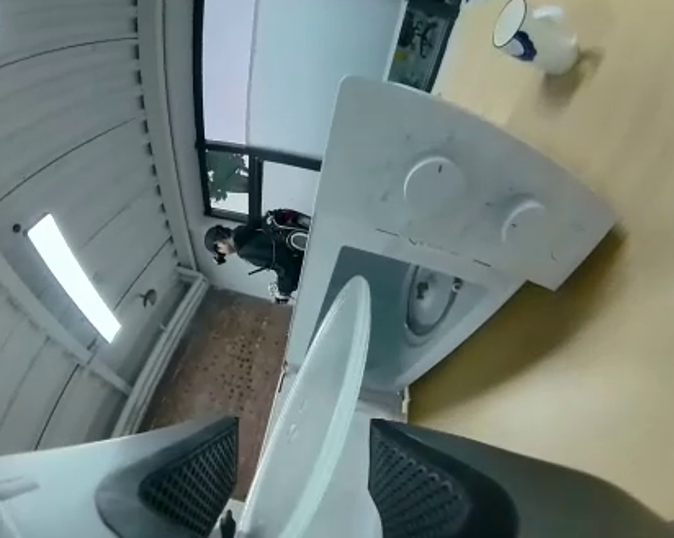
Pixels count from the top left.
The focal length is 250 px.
Query: How far off is the surface at (396, 378) from whoever took this picture?
Result: 420 mm
Query: How far off is the surface at (509, 138) from whoever took this picture?
Result: 153 mm
Query: How far off is the surface at (388, 368) from whoever took this picture?
Result: 442 mm
Query: How far off is the surface at (507, 143) from whoever took this picture?
Result: 155 mm
Query: How far off is the surface at (399, 180) from whoever took this picture?
Result: 184 mm
Query: How far off is the surface at (377, 146) from whoever took this picture?
Result: 169 mm
Query: Does the surface at (395, 448) sit beyond the 51 mm mark from the camera?
Result: yep
Query: Can you measure the surface at (395, 448) to the surface at (396, 378)?
Result: 390 mm
